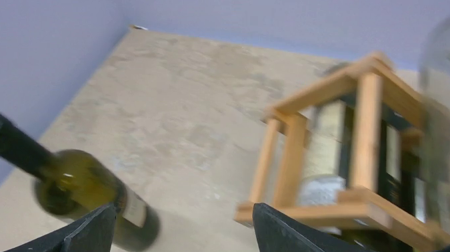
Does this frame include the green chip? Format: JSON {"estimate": false}
